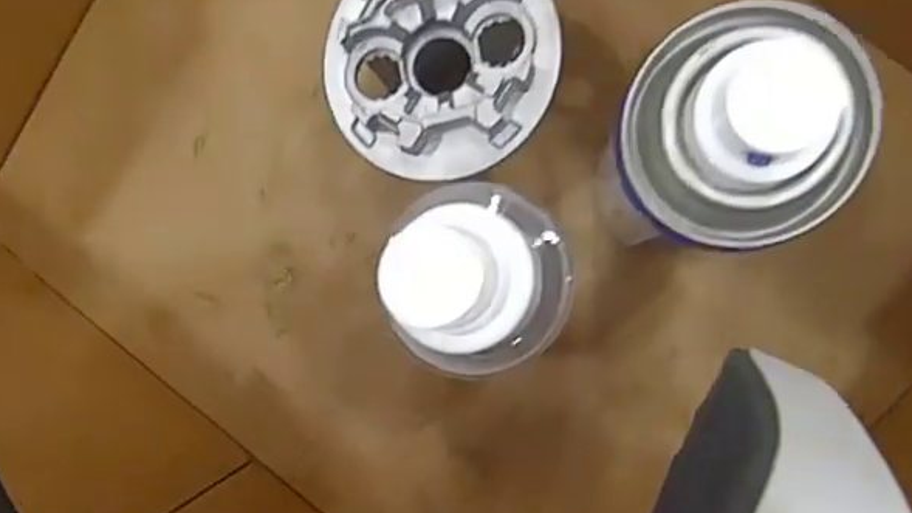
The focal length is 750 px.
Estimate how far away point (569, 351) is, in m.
0.23
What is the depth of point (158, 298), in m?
0.27
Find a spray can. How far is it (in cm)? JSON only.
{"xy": [745, 135], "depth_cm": 11.8}
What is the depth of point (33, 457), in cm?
19.3
